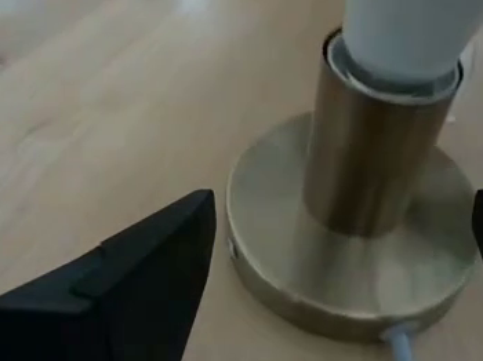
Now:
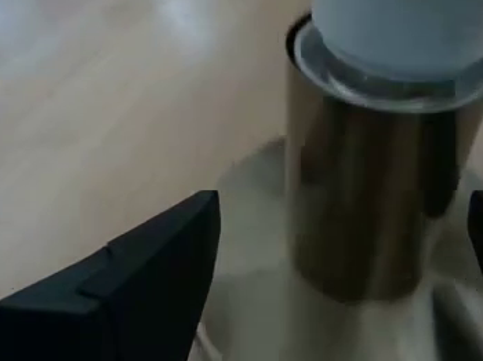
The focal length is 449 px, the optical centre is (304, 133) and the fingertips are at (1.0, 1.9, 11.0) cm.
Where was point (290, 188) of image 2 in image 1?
[310, 152]
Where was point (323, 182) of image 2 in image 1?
[334, 149]
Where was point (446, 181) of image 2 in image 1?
[419, 154]
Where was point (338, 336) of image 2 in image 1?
[330, 261]
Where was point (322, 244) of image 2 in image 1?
[329, 192]
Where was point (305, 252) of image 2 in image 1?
[314, 198]
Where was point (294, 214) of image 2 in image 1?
[311, 171]
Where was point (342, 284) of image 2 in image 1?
[337, 224]
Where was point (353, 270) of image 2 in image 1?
[347, 214]
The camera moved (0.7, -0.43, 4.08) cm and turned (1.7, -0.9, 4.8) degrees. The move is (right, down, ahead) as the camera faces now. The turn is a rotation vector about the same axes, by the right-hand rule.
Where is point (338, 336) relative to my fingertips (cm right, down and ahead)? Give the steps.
In image 1: (330, 261)
Lens distortion: small
Corrected for the turn = (330, 261) rotated by (-1.7, 0.9, -4.8) degrees = (349, 273)
Parallax in y = 273 - 336 = -63 px
Pixels from centre = 273 - 133 = 140 px
Depth = (focal length * move down - pixels from centre * move ahead) / parallax = (449 * (-0.43) - 140 * 4.08) / (-63) = (-193.07 - 571.2) / (-63) = -764.27 / (-63) = 12.1 cm
Right of the camera = (x - centre x) * depth / focal length = (338 - 304) * 12.1 / 449 = 0.9 cm
Down from the camera = (y - centre y) * depth / focal length = (336 - 133) * 12.1 / 449 = 5.5 cm
From the fingertips = (right, down, depth) - fingertips = (0.9, 5.5, 12.1) - (1.0, 1.9, 11.0) = (-0.1, 3.6, 1.1) cm
Between the fingers? no
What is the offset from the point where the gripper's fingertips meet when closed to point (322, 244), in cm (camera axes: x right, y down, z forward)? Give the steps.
In image 1: (329, 192)
Lens distortion: small
Corrected for the turn = (329, 192) rotated by (-1.7, 0.9, -4.8) degrees = (342, 203)
Parallax in y = 203 - 244 = -41 px
Pixels from centre = 203 - 133 = 70 px
Depth = (focal length * move down - pixels from centre * move ahead) / parallax = (449 * (-0.43) - 70 * 4.08) / (-41) = (-193.07 - 285.6) / (-41) = -478.67 / (-41) = 11.7 cm
Right of the camera = (x - centre x) * depth / focal length = (322 - 304) * 11.7 / 449 = 0.5 cm
Down from the camera = (y - centre y) * depth / focal length = (244 - 133) * 11.7 / 449 = 2.9 cm
From the fingertips = (right, down, depth) - fingertips = (0.5, 2.9, 11.7) - (1.0, 1.9, 11.0) = (-0.5, 1.0, 0.7) cm
Between the fingers? maybe
